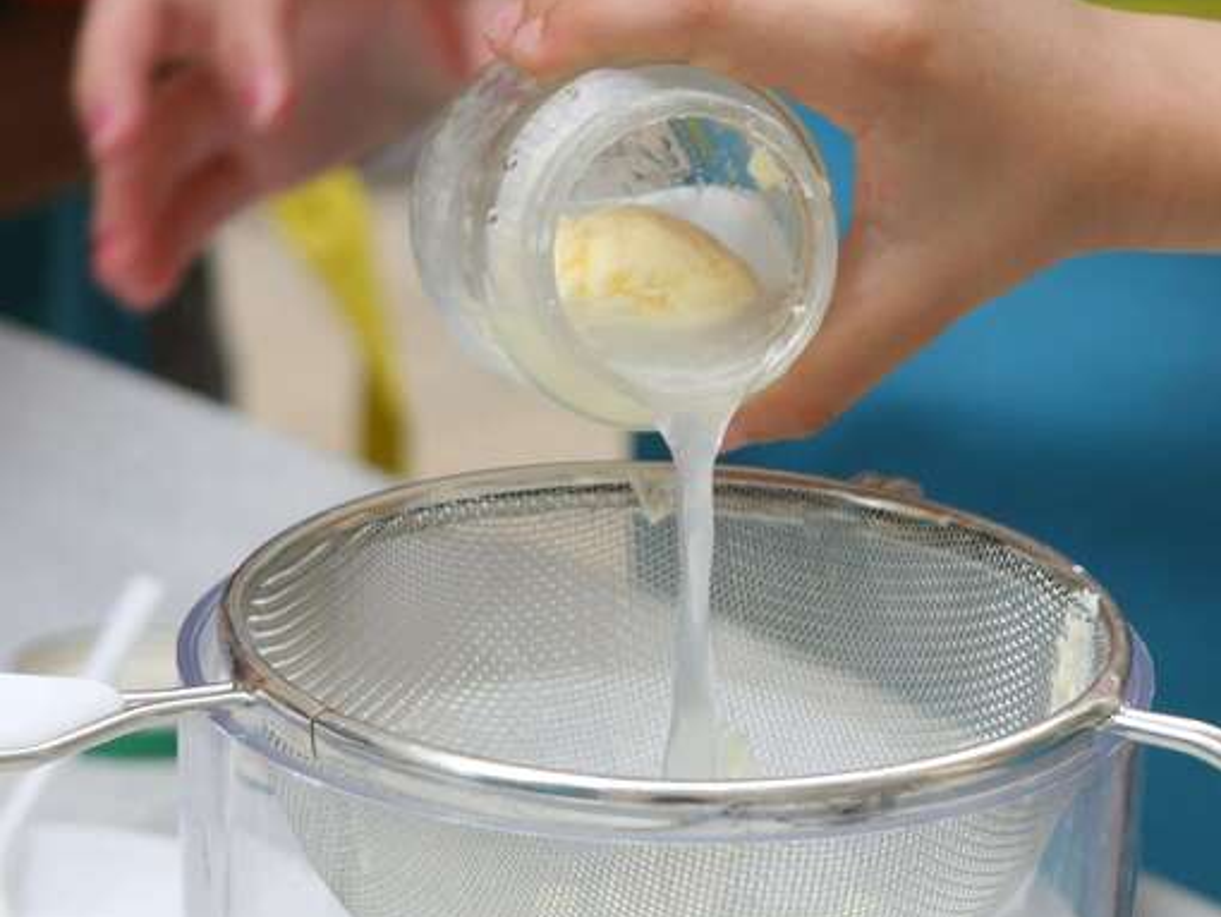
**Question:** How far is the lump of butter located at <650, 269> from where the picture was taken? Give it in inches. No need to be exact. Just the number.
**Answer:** 31

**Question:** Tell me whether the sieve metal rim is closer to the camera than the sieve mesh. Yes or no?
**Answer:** yes

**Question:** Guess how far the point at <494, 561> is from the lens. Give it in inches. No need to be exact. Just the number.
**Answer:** 34

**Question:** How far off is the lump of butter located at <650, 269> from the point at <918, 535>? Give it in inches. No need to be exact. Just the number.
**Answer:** 4

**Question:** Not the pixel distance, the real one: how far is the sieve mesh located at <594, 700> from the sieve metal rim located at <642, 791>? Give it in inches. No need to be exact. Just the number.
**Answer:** 6

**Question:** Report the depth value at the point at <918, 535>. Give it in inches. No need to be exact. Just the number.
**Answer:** 34

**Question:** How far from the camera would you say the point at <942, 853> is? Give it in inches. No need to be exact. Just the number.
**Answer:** 30

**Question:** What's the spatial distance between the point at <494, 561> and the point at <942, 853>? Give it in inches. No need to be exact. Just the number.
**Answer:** 6

